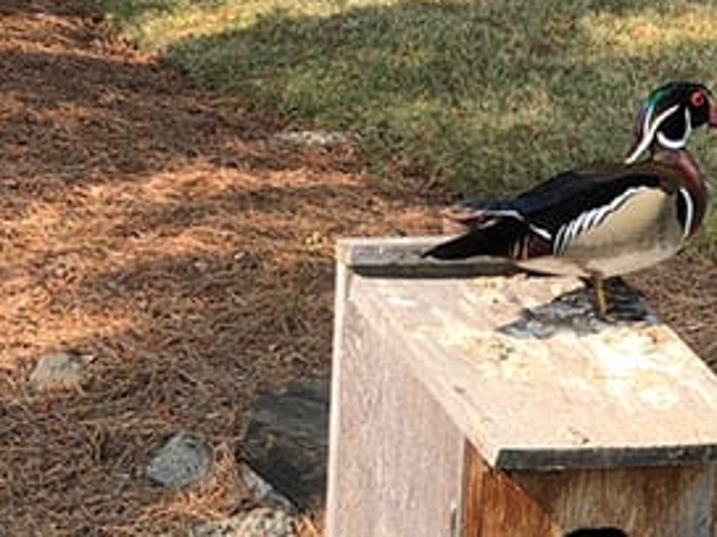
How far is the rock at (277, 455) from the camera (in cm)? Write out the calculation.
Endpoints: (297, 383), (298, 511)
Actual size ~ 25.4 cm
Apparent size = sqrt((298 - 297)**2 + (511 - 383)**2) = 128 px
Focal length ~ 2400 px
Depth = focal length * actual size / apparent size = 2400 * 25.4 / 128 = 476.2 cm
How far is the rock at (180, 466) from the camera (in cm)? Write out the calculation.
Endpoints: (147, 465), (215, 465)
Actual size ~ 13.9 cm
Apparent size = 215 - 147 = 68 px
Depth = focal length * actual size / apparent size = 2400 * 13.9 / 68 = 490.6 cm
